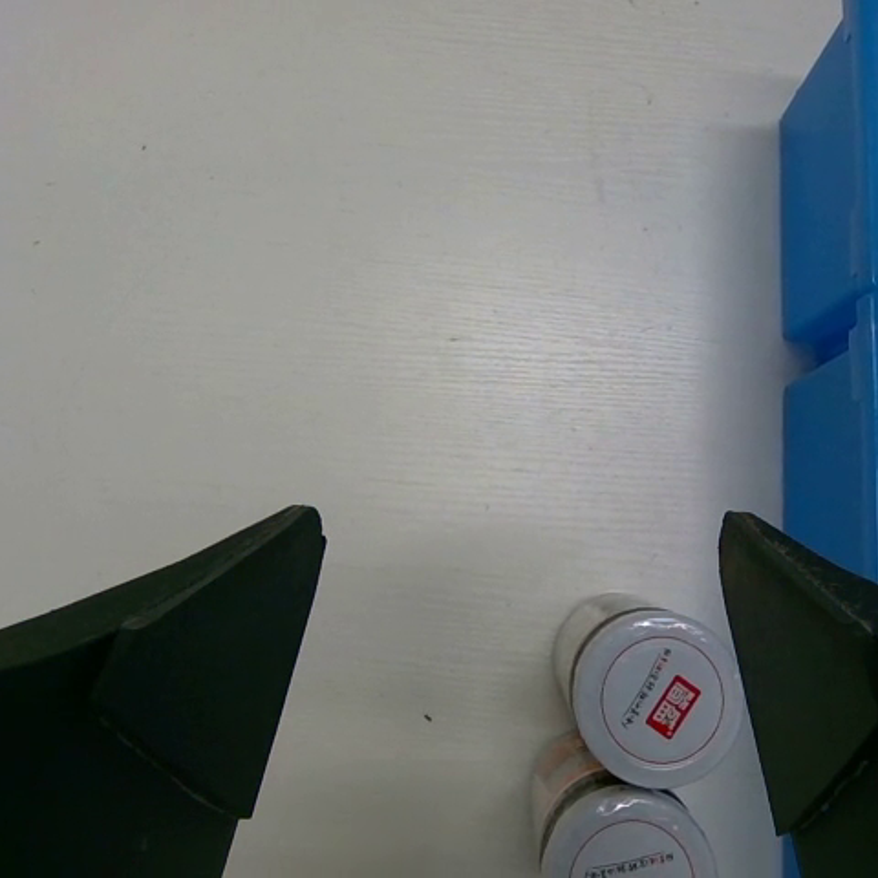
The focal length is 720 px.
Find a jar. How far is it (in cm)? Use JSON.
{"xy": [652, 686], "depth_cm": 25.5}
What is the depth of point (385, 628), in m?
0.343
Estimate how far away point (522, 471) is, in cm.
35.7
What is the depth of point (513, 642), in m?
0.346
